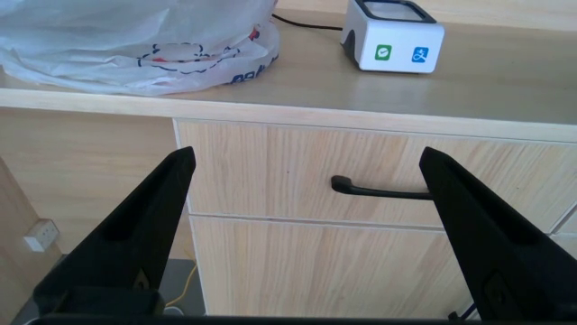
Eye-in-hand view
Distance from camera: which is greater, the point at column 56, row 251 or the point at column 61, row 146? -> The point at column 56, row 251
Distance from camera: which is greater, the point at column 179, row 46 or the point at column 518, row 271? -> The point at column 179, row 46
Distance from camera: which is greater, the point at column 330, row 114 or the point at column 131, row 247? -> The point at column 330, row 114
What's the depth of the point at column 251, row 288 in this frame? -> Roughly 18.1 inches
